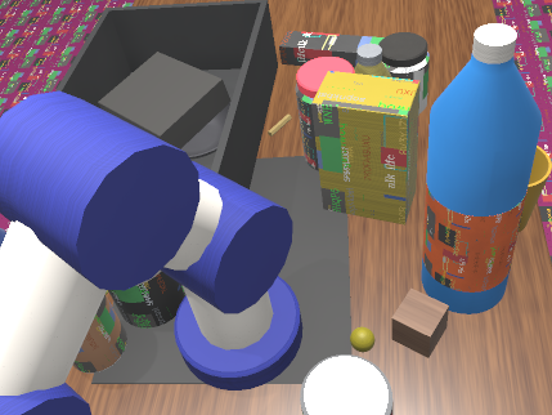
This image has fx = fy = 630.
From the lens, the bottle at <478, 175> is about 523 mm away.
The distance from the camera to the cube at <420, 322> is 626 mm.
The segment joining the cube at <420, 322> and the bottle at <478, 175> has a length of 174 mm.
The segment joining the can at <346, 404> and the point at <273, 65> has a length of 560 mm.
